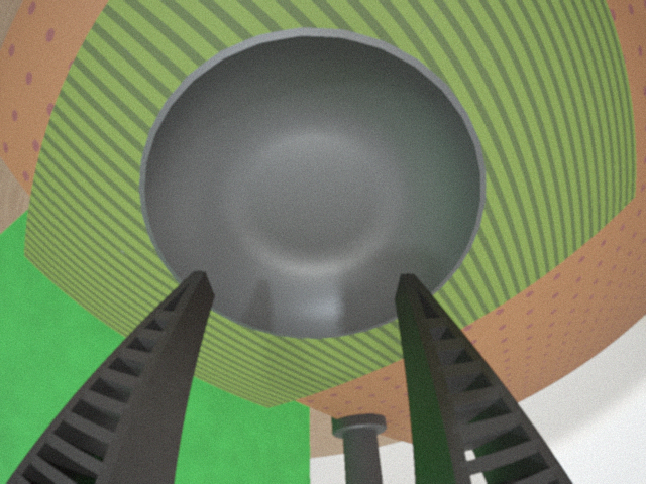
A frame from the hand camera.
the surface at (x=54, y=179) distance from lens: 13.1cm.
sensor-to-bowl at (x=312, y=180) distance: 14.3cm.
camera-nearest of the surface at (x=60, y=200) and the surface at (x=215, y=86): The surface at (x=215, y=86).
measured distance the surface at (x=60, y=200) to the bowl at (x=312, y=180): 19.1cm.
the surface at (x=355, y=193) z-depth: 14.7cm.
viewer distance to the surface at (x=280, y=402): 32.4cm.
